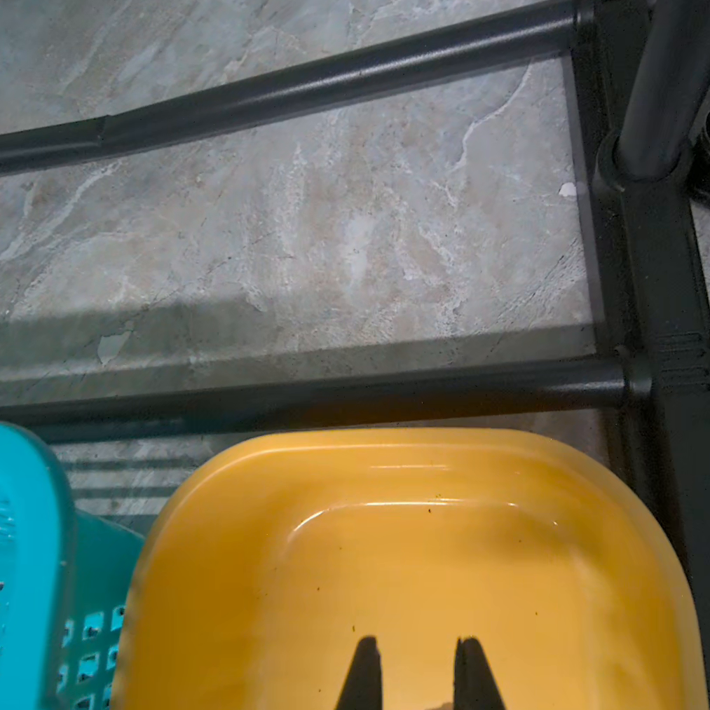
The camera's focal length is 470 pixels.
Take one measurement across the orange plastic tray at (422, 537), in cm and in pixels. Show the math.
True span ≈ 15.7 cm
Opposite edges: (125, 625), (696, 625)
Span in the image = 696 − 125 = 571 px
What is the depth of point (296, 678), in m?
0.189
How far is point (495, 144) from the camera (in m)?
0.239
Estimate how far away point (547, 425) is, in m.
0.198
